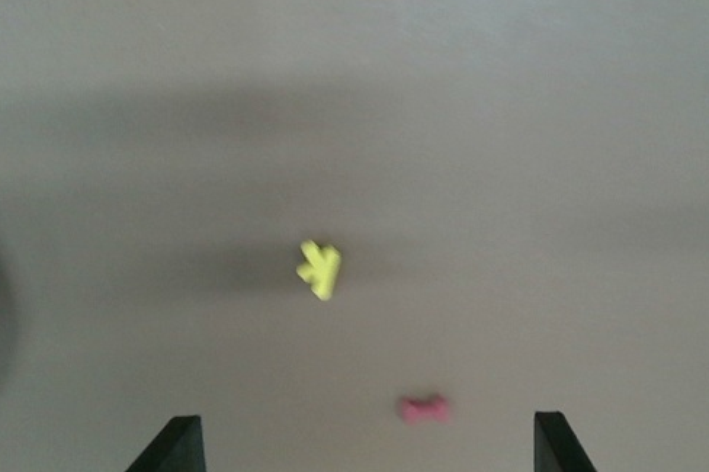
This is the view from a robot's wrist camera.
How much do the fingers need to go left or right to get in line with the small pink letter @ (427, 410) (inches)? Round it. right 1 inch
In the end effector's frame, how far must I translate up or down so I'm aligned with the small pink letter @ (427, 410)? down 0.106 m
